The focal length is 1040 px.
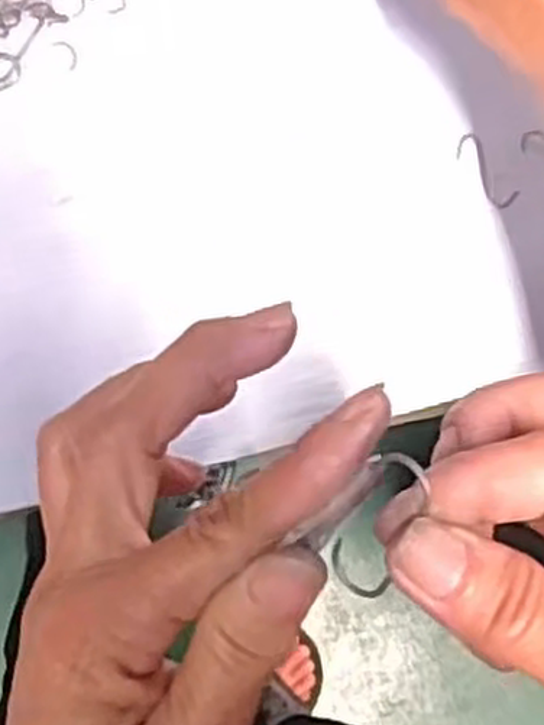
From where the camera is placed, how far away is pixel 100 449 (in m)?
0.23

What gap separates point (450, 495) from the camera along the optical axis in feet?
0.69

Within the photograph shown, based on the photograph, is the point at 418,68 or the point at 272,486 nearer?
the point at 272,486

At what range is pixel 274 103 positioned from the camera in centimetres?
44.6

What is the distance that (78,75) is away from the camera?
430 millimetres

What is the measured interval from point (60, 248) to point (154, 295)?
0.04 m

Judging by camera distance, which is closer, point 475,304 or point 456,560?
point 456,560

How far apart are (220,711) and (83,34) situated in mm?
310

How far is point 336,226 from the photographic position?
1.466 feet

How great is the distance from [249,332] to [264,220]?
0.729 ft

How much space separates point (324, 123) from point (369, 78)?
2.8 cm

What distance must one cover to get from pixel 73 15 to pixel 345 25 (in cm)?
11.7

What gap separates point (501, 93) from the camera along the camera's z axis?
45.5cm

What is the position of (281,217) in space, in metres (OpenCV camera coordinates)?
(0.004, -0.062, 0.443)

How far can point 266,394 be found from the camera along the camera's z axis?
43.0 centimetres

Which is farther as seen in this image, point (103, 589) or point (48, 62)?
point (48, 62)

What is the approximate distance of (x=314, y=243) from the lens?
0.45 m

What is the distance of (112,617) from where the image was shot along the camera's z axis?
0.21 m

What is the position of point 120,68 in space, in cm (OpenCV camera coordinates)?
(-6.4, -12.3, 43.4)

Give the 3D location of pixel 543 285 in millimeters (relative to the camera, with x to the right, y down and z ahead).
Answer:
(116, -33, 448)

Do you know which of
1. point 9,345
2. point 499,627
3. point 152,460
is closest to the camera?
point 499,627

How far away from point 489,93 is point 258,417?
0.17 metres

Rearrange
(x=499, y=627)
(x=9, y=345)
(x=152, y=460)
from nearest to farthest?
(x=499, y=627)
(x=152, y=460)
(x=9, y=345)
